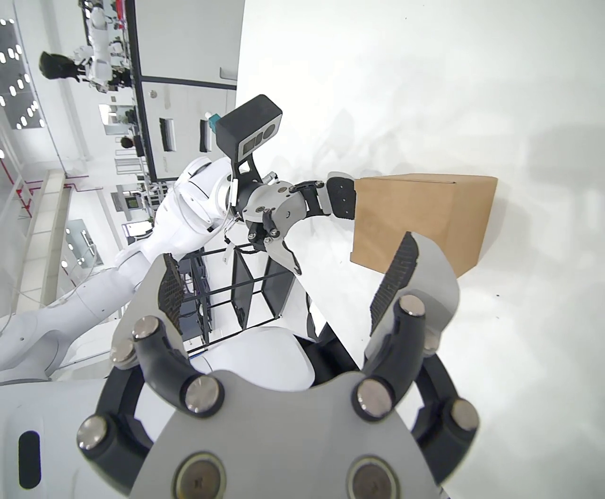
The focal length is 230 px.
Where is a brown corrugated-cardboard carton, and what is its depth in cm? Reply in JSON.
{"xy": [446, 208], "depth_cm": 14.3}
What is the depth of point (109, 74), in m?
1.267
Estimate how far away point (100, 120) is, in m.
4.577
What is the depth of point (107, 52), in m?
1.200
